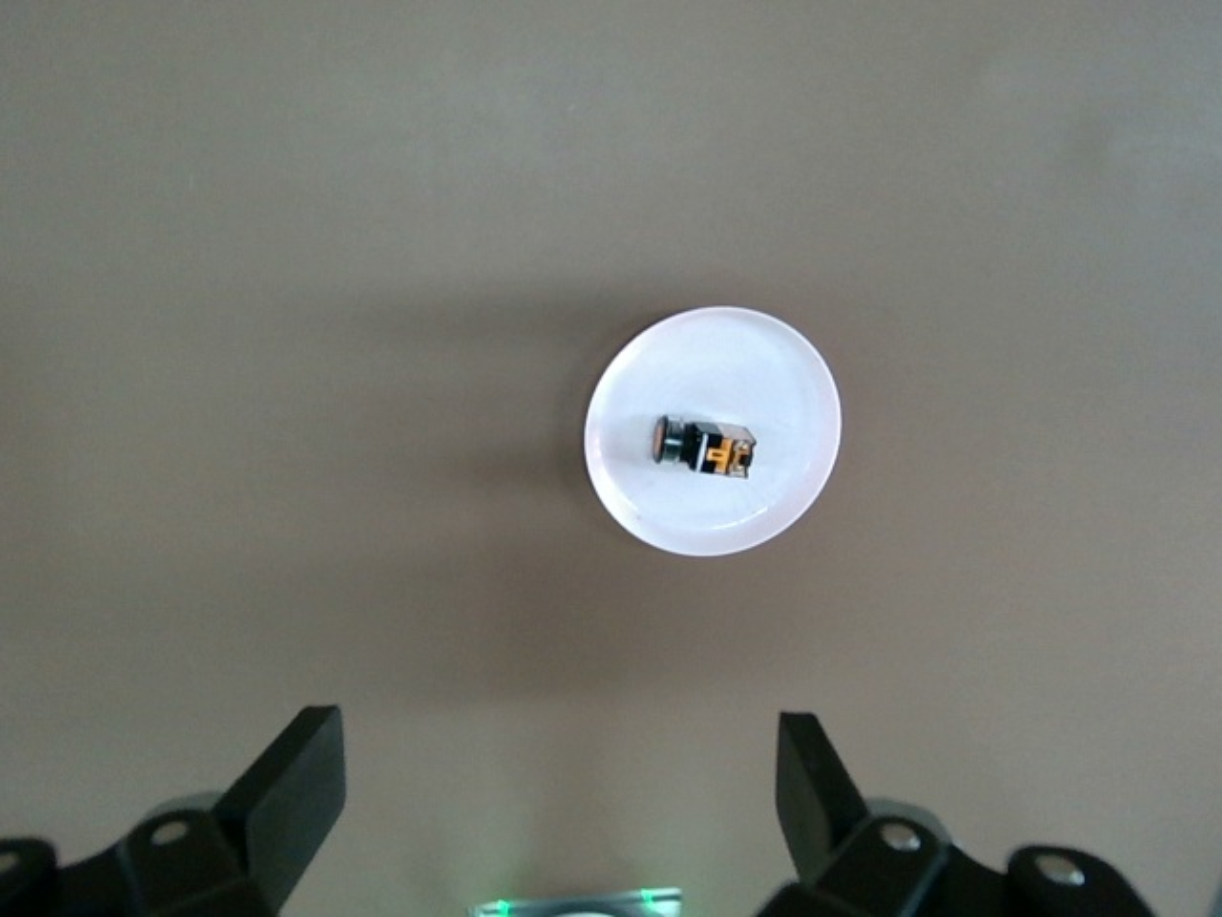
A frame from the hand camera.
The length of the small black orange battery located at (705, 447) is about 7 cm.
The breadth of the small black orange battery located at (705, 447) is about 3 cm.
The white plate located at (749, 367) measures 18 cm across.
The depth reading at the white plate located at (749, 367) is 53 cm.
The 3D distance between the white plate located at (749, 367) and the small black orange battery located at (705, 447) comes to 7 cm.
